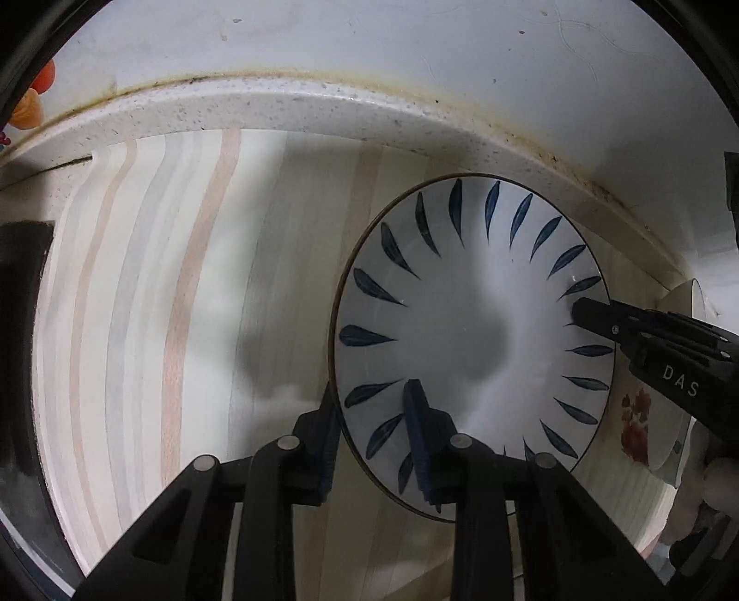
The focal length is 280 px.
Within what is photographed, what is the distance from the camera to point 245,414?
0.427 feet

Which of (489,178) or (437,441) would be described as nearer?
(437,441)

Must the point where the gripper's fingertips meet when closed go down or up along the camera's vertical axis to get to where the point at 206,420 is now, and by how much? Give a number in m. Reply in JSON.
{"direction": "down", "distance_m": 0.023}

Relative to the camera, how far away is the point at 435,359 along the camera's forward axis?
0.482 ft

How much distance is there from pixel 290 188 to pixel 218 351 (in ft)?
0.320

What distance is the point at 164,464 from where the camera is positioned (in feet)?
0.382

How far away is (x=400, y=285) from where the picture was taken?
137mm

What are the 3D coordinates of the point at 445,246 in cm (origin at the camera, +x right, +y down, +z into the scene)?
(3.9, -3.5, 14.3)

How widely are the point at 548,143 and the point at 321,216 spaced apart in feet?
0.530

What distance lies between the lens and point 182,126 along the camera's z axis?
0.449 ft

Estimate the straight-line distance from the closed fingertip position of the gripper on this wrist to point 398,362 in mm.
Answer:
19

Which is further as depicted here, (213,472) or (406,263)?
(406,263)

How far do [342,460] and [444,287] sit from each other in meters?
0.106

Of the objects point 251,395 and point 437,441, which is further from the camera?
point 251,395

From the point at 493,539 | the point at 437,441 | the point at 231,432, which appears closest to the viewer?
the point at 493,539

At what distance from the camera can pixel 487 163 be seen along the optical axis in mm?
167

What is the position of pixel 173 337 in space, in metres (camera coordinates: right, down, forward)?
(-0.107, 0.013, 0.127)

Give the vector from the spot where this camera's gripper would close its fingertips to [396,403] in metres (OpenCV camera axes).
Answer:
(0.013, 0.010, 0.005)

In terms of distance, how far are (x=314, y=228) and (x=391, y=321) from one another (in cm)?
6.5

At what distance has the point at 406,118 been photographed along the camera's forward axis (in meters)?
0.142

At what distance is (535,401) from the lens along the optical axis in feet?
0.502

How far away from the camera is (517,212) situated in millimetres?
138

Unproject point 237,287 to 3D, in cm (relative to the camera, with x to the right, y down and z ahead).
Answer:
(-7.0, -1.3, 13.6)

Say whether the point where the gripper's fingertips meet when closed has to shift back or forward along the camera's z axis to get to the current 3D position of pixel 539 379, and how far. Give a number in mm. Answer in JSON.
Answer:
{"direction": "forward", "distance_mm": 25}

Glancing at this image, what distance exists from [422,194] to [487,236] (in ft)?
0.153

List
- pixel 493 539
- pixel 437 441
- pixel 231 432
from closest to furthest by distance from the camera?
pixel 493 539 < pixel 437 441 < pixel 231 432

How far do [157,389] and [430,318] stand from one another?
0.158 m
